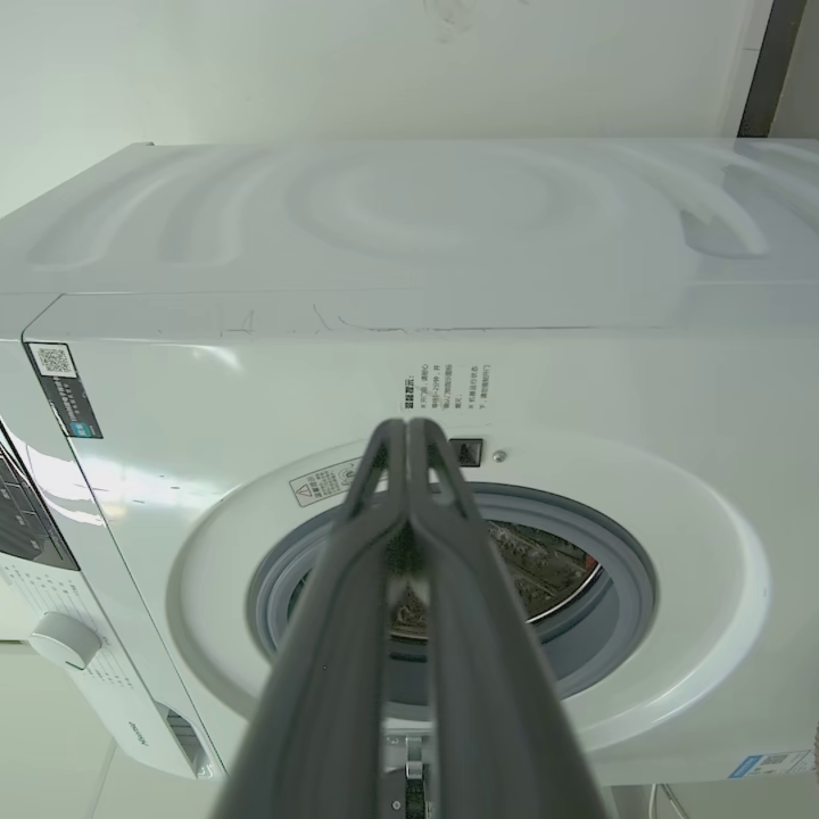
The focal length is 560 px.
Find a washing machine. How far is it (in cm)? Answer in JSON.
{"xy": [766, 367], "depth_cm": 31.2}
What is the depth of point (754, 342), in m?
0.304
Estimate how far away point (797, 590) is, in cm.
43.2
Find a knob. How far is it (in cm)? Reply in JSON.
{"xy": [64, 640], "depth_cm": 47.0}
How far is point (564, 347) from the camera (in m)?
0.302
